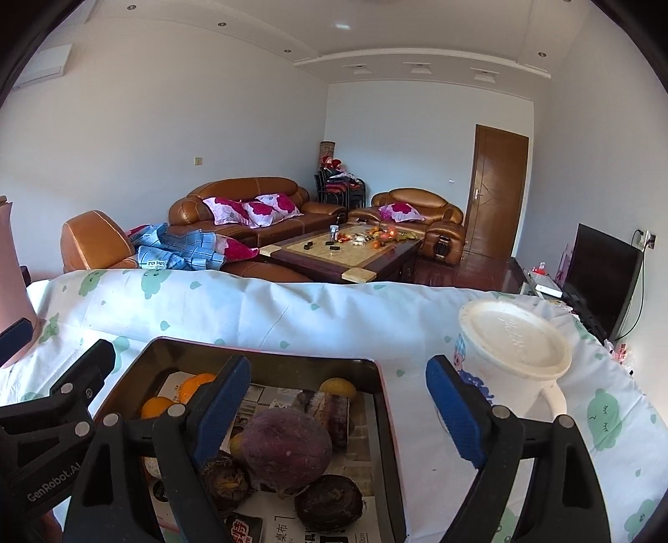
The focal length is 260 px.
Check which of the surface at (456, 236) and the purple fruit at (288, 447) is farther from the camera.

surface at (456, 236)

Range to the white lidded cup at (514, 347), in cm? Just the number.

14.4

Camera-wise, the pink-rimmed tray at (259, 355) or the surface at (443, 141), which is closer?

pink-rimmed tray at (259, 355)

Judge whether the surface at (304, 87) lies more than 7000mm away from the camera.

No

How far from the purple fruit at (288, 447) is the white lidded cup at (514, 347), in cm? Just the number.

15.6

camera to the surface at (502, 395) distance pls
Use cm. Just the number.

12.9

